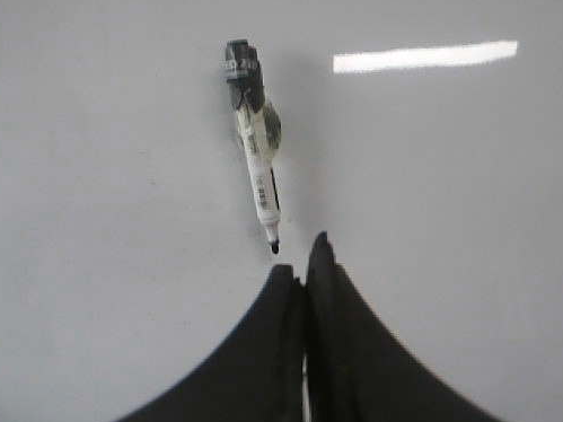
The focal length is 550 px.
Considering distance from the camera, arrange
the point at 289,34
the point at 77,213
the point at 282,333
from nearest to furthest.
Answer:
1. the point at 282,333
2. the point at 289,34
3. the point at 77,213

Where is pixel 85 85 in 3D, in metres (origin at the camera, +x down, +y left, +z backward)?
(-0.079, 0.123, -0.351)

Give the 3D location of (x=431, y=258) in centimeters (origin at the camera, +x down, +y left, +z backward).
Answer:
(3.2, -10.2, -37.3)

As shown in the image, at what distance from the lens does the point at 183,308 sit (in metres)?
0.383

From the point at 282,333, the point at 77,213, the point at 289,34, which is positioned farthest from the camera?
the point at 77,213

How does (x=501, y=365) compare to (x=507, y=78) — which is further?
(x=501, y=365)

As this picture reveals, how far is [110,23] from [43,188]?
0.375ft

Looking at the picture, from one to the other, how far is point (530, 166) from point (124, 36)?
27.4 centimetres

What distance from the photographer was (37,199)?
368 mm

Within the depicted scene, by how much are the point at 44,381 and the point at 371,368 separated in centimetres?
37.4

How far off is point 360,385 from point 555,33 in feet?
1.115

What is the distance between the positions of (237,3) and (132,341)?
0.234 m

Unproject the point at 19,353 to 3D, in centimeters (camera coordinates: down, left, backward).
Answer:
(9.5, 17.6, -39.2)

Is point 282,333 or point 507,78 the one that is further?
point 507,78

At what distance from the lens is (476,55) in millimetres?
343

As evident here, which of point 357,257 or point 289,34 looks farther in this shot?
point 357,257

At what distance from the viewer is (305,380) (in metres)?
0.108

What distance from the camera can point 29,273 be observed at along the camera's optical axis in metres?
0.379

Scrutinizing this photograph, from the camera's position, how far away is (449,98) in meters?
0.349

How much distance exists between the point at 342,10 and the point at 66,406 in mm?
325

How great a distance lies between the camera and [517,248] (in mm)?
371

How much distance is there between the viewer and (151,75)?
1.146 ft

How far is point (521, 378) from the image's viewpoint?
39.2cm
